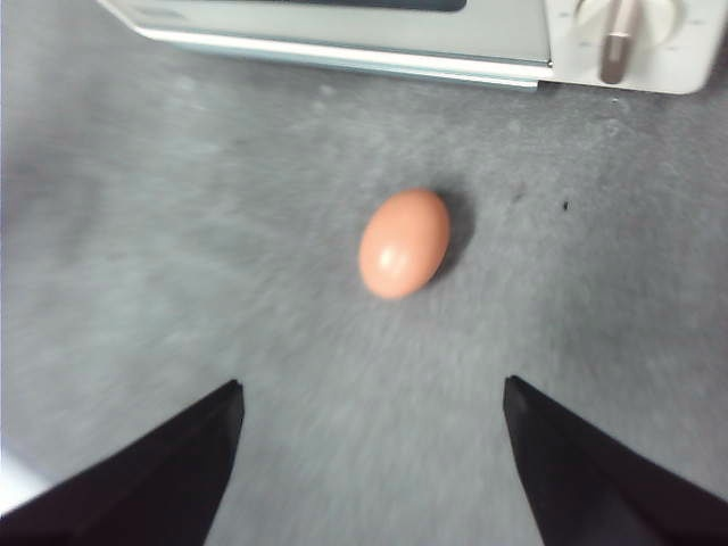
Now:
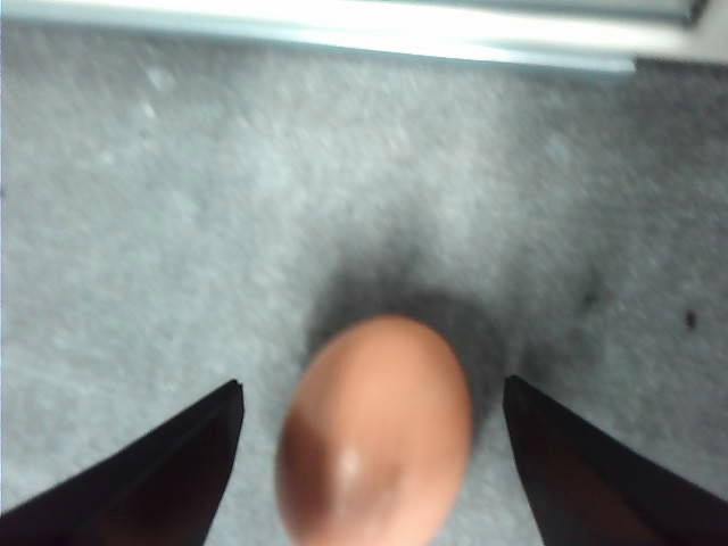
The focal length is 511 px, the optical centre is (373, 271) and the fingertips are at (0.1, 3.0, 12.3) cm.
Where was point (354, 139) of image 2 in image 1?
[417, 120]
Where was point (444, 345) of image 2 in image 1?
[442, 205]
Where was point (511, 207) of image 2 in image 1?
[487, 153]
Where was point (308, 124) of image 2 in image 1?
[396, 113]
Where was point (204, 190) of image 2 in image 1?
[341, 143]
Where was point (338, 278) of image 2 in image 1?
[401, 184]
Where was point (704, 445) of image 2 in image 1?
[563, 261]
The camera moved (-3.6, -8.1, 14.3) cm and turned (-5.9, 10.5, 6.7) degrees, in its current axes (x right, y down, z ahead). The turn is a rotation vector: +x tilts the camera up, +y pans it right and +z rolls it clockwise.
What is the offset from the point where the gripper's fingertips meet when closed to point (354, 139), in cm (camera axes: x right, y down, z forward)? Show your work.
In image 1: (417, 120)
Lens distortion: small
Corrected for the turn = (417, 120) rotated by (5.9, -10.5, -6.7) degrees = (301, 61)
Disparity in y = 61 - 139 = -78 px
Pixels from centre = 61 - 271 = -210 px
Depth = (focal length * move down - pixels from centre * move ahead) / disparity = (511 * (-8.1) - (-210) * 14.3) / (-78) = (-4139.1 - (-3003)) / (-78) = -1136.1 / (-78) = 14.6 cm
Right of the camera = (x - centre x) * depth / focal length = (354 - 373) * 14.6 / 511 = -0.5 cm
Down from the camera = (y - centre y) * depth / focal length = (139 - 271) * 14.6 / 511 = -3.8 cm
Offset = (right, down, depth) - fingertips = (-0.5, -3.8, 14.6) - (0.1, 3.0, 12.3) = (-0.6, -6.8, 2.3) cm
Between the fingers? no
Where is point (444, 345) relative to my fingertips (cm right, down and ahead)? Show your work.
In image 1: (442, 205)
Lens distortion: small
Corrected for the turn = (442, 205) rotated by (5.9, -10.5, -6.7) degrees = (337, 149)
Disparity in y = 149 - 345 = -196 px
Pixels from centre = 149 - 271 = -122 px
Depth = (focal length * move down - pixels from centre * move ahead) / disparity = (511 * (-8.1) - (-122) * 14.3) / (-196) = (-4139.1 - (-1744.6)) / (-196) = -2394.5 / (-196) = 12.2 cm
Right of the camera = (x - centre x) * depth / focal length = (444 - 373) * 12.2 / 511 = 1.7 cm
Down from the camera = (y - centre y) * depth / focal length = (345 - 271) * 12.2 / 511 = 1.8 cm
Offset = (right, down, depth) - fingertips = (1.7, 1.8, 12.2) - (0.1, 3.0, 12.3) = (1.6, -1.2, -0.1) cm
Between the fingers? maybe
